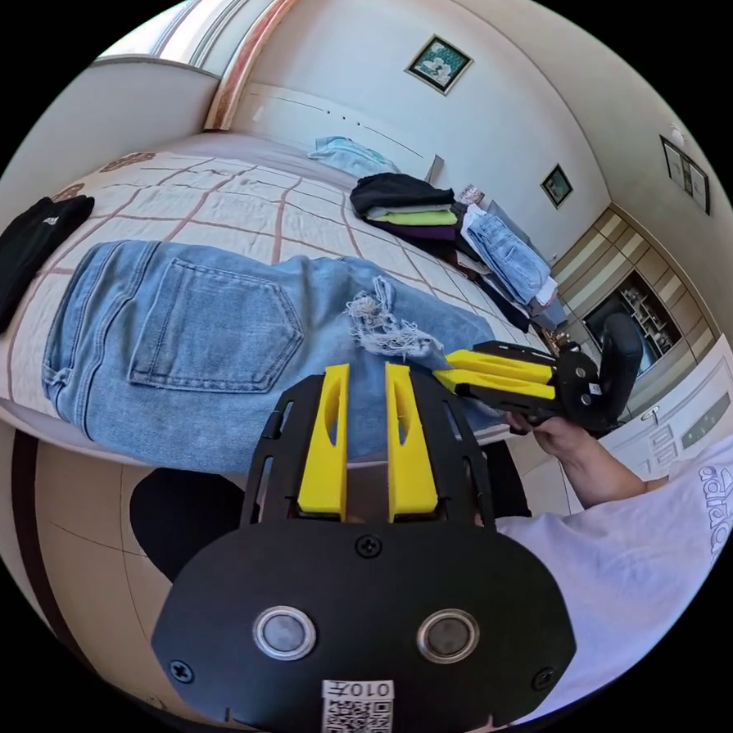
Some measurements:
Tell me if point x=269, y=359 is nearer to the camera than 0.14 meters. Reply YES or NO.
NO
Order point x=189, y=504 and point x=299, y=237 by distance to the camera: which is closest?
point x=189, y=504
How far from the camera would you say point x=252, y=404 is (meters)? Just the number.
0.205
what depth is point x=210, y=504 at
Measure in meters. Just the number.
0.237
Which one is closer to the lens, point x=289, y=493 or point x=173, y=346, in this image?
point x=289, y=493
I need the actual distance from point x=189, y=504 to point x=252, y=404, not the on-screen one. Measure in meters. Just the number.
0.195
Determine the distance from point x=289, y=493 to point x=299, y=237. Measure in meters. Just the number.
0.545
